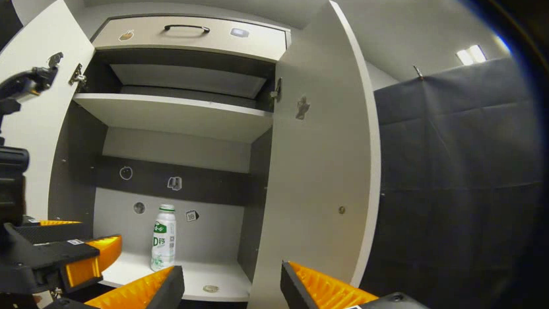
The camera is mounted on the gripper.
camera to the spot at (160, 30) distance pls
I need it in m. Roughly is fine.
0.38 meters
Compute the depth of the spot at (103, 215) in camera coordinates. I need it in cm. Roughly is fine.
45 centimeters
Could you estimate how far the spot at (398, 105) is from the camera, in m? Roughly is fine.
1.00 meters
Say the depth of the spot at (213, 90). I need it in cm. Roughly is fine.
65 centimeters
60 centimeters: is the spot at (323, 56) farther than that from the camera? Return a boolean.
False
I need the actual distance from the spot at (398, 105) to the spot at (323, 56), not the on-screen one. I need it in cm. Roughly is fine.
96 centimeters
